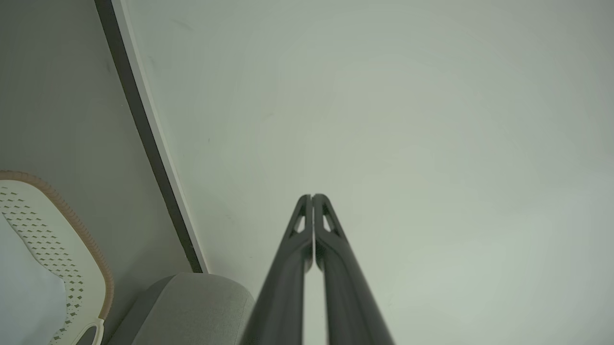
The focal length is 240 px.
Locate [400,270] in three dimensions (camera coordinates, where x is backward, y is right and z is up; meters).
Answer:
(-0.904, 0.362, -0.345)

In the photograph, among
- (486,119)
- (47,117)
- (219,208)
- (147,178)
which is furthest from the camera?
(219,208)

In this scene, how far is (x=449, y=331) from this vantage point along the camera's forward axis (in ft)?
3.669

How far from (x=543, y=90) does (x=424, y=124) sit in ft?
0.967

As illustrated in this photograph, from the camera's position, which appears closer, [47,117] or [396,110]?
[47,117]

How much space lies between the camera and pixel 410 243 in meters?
0.830

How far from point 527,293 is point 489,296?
0.166m

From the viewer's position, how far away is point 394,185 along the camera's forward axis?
0.710m

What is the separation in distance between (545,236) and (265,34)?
111.0 cm

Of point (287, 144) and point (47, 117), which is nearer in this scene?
point (47, 117)

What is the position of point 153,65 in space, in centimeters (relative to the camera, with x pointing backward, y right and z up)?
(-55.8, -37.5, 28.6)

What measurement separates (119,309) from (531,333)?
1.775 m

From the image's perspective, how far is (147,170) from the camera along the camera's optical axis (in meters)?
0.685

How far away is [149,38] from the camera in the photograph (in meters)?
0.528

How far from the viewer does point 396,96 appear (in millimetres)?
578

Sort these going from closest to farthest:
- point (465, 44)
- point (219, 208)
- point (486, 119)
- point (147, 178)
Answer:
1. point (465, 44)
2. point (486, 119)
3. point (147, 178)
4. point (219, 208)

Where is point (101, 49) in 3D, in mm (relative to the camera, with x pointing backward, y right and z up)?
(-515, -475, 308)

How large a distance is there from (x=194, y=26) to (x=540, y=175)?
101.8cm

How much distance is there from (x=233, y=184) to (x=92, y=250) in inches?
15.59

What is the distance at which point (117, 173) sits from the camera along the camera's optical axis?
22.79 inches

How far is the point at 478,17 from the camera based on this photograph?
485 millimetres

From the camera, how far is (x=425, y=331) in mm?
1126
